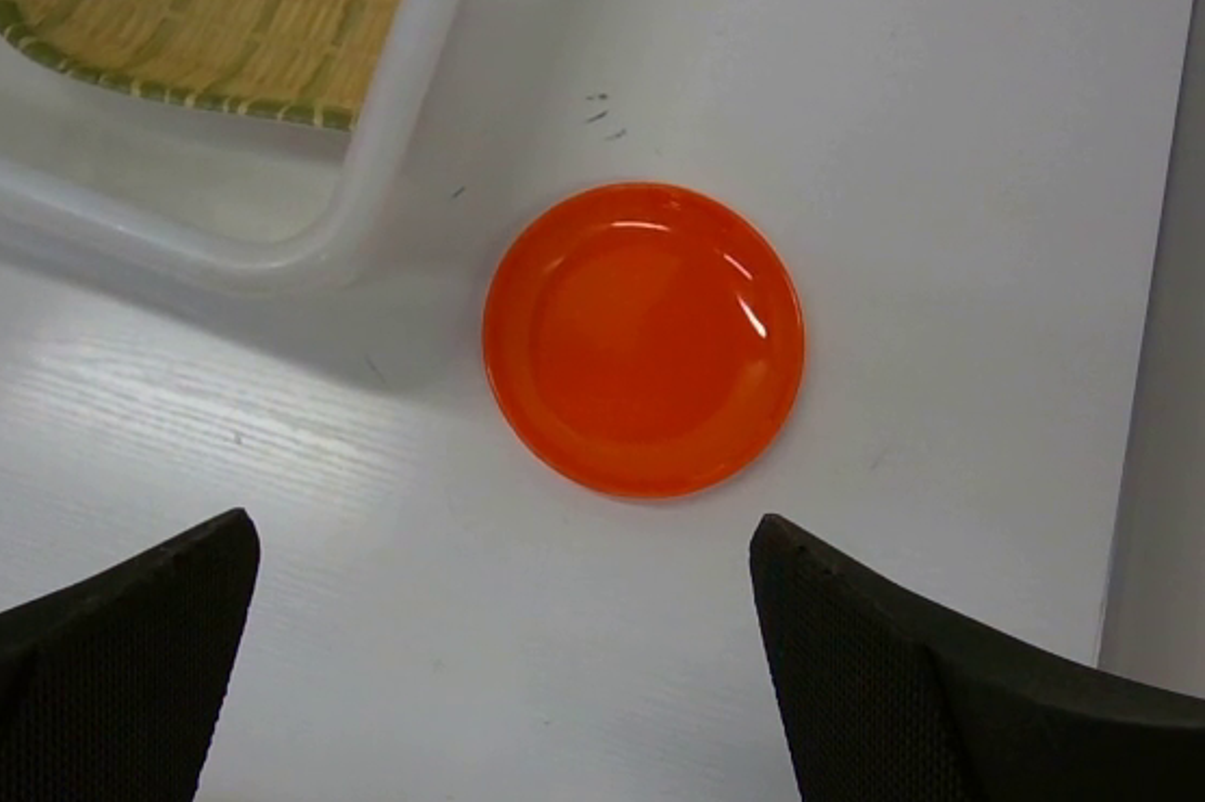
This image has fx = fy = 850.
[request] Edge to edge, how wide is the orange plate?
(A) 6.7 cm (B) 10.0 cm (C) 15.1 cm (D) 22.7 cm
[reply] (C)
